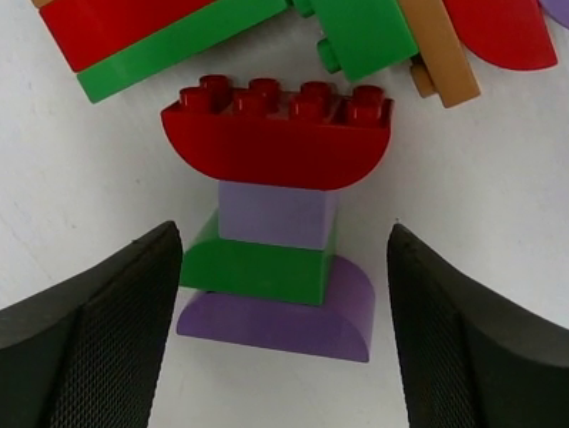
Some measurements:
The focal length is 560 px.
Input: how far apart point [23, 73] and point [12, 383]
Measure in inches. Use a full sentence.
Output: Point [12, 383] lies at a distance from point [23, 73] of about 6.1 in.
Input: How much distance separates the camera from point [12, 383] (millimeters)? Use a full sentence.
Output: Point [12, 383] lies at roughly 67 mm from the camera.
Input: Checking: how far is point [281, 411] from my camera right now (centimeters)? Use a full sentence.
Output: The distance from the camera to point [281, 411] is 23.8 cm.
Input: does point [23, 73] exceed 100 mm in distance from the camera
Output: Yes.
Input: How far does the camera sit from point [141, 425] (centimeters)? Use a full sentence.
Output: In camera coordinates, point [141, 425] has a depth of 12.2 cm.
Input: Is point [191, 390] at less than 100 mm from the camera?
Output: No.
